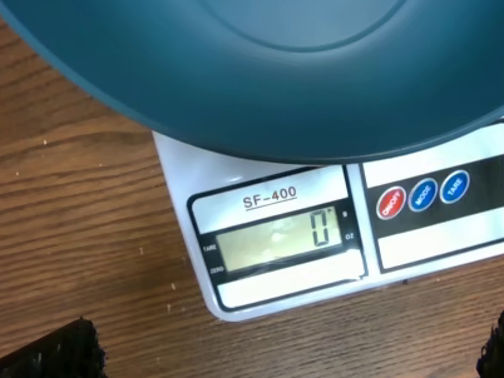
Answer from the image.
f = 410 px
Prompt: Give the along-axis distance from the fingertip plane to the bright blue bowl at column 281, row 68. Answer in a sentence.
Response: The approach-axis offset between the TCP and the bright blue bowl at column 281, row 68 is 8 cm.

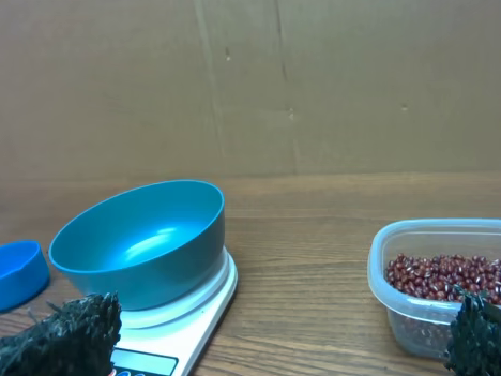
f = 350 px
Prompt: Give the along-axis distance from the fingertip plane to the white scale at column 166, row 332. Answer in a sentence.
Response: The approach-axis offset between the TCP and the white scale at column 166, row 332 is 16 cm.

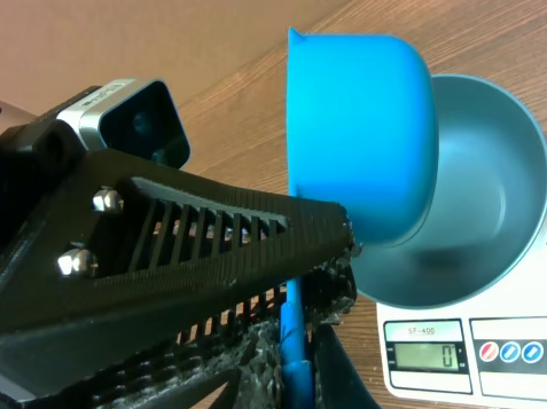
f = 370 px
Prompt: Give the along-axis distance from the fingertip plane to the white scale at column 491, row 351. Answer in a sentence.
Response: The approach-axis offset between the TCP and the white scale at column 491, row 351 is 13 cm.

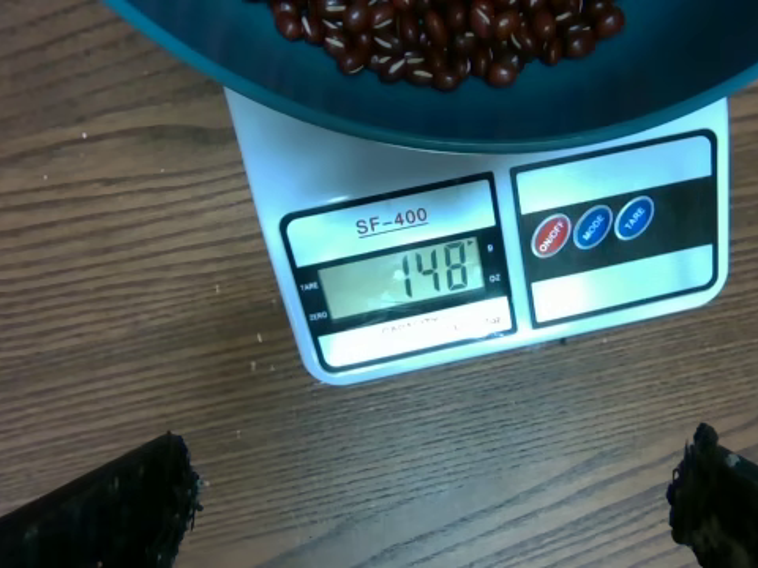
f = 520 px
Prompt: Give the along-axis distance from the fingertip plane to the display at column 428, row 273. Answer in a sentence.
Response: The approach-axis offset between the TCP and the display at column 428, row 273 is 8 cm.

